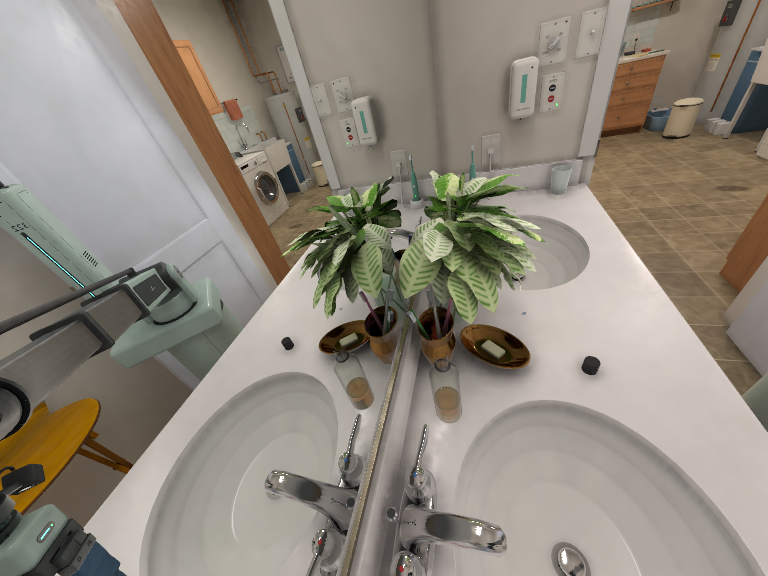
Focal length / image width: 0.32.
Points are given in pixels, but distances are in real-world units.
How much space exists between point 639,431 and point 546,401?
0.134 meters

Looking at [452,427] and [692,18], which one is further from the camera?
[692,18]

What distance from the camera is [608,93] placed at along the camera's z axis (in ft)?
3.127

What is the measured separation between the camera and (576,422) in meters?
0.531

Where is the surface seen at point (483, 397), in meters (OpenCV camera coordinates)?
(0.199, 0.219, 0.558)

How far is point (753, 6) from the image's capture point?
285.2 centimetres

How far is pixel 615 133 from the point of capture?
382.9 centimetres

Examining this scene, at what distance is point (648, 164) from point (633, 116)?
113.0cm

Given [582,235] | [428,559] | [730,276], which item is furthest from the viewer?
[730,276]

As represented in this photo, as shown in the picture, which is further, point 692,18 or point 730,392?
point 692,18

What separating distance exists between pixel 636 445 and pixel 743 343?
5.079 ft

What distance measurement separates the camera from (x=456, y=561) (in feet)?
1.348

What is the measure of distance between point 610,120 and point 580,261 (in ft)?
13.924

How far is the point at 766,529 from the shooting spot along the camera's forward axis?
353mm

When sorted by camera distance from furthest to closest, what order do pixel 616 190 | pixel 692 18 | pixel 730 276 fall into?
1. pixel 692 18
2. pixel 616 190
3. pixel 730 276

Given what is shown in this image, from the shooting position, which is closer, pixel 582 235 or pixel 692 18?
pixel 582 235

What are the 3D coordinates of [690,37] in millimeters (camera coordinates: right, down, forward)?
(3716, -3037, 3388)

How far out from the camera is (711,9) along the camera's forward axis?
3.218 metres

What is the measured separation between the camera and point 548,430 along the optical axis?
1.816ft

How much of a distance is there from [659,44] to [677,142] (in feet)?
4.434

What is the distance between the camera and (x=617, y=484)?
0.491 m

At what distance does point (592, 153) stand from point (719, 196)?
7.724ft

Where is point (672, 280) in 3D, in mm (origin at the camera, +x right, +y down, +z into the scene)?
(1820, -47, 1763)
